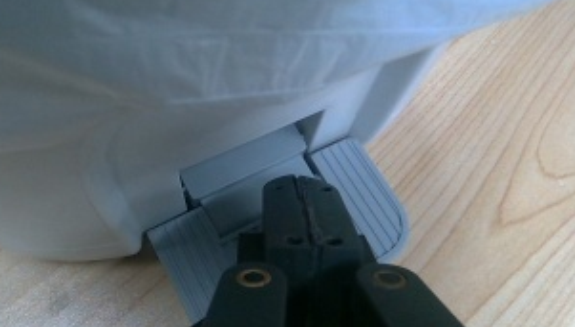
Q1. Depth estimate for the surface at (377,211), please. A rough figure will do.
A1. 11 centimeters.

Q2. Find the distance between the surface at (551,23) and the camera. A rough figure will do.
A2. 18 centimeters.

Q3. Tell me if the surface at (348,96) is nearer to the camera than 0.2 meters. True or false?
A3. True.

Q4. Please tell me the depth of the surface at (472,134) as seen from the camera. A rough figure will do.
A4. 15 centimeters.

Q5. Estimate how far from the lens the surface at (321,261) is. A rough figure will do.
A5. 7 centimeters.

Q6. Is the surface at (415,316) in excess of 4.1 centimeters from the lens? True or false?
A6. True.

